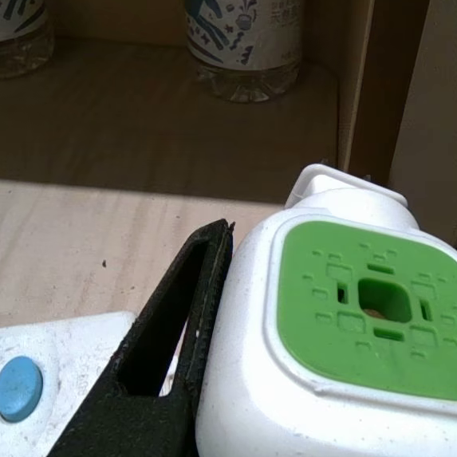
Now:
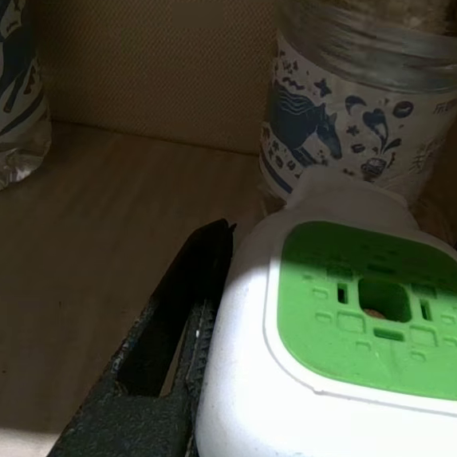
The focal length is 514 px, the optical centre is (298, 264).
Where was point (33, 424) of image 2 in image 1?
[40, 175]
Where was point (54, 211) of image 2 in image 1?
[56, 84]
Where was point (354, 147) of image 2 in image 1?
[227, 8]
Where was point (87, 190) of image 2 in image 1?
[78, 72]
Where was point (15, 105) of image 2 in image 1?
[25, 11]
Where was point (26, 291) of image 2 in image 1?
[38, 122]
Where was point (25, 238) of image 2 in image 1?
[38, 97]
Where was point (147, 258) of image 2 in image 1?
[114, 104]
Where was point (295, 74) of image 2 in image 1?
out of view
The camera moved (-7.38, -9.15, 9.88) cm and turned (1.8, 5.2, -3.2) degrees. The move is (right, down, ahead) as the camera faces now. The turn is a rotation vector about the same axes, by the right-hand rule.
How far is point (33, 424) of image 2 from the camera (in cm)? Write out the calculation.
In image 1: (40, 175)
Lens distortion: small
Corrected for the turn = (40, 175) rotated by (-1.8, -5.2, 3.2) degrees = (-14, 171)
Shift in y = 171 - 424 = -253 px
Pixels from centre = 171 - 264 = -93 px
Depth = (focal length * move down - pixels from centre * move ahead) / shift = (514 * (-9.15) - (-93) * 9.88) / (-253) = (-4703.1 - (-918.84)) / (-253) = -3784.26 / (-253) = 15.0 cm
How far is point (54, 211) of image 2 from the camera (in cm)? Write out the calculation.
In image 1: (56, 84)
Lens distortion: small
Corrected for the turn = (56, 84) rotated by (-1.8, -5.2, 3.2) degrees = (10, 79)
Shift in y = 79 - 211 = -132 px
Pixels from centre = 79 - 264 = -185 px
Depth = (focal length * move down - pixels from centre * move ahead) / shift = (514 * (-9.15) - (-185) * 9.88) / (-132) = (-4703.1 - (-1827.8)) / (-132) = -2875.3 / (-132) = 21.8 cm
